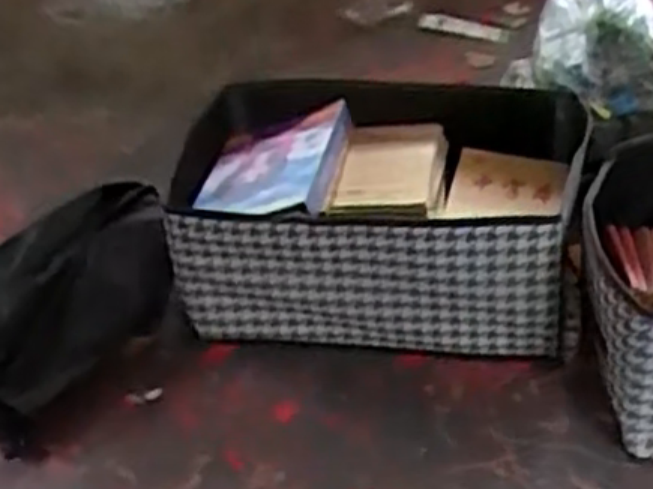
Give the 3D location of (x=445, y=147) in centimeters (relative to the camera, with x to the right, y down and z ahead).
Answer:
(15.3, -12.5, 127.6)

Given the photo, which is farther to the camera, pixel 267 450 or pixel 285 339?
pixel 285 339

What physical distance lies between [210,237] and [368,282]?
0.555ft

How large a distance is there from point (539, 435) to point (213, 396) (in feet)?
1.104

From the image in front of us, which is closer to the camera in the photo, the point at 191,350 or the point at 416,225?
the point at 416,225

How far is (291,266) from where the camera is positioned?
102.2 centimetres

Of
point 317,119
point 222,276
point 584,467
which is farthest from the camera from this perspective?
point 317,119

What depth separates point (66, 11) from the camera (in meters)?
1.601

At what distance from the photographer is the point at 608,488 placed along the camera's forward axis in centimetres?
93.5

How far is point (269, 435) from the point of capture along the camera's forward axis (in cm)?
99.4

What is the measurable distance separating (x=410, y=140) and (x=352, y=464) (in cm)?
45.2

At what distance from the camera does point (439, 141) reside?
1264 mm

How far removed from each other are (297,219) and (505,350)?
0.940ft

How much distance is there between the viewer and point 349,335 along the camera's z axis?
1.090 metres

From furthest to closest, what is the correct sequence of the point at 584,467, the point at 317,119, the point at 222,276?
the point at 317,119 → the point at 222,276 → the point at 584,467

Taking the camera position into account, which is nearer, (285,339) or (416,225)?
(416,225)

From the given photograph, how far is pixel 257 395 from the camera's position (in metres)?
1.040

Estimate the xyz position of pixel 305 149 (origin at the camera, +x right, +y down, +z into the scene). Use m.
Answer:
(-0.025, -0.114, 1.189)

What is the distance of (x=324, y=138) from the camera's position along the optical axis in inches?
48.36

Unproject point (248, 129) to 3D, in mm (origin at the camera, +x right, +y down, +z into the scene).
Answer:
(-99, -146, 1262)

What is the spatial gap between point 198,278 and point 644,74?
730 millimetres

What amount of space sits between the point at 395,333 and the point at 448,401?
9.7 cm

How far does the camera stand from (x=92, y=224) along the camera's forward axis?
1.173m
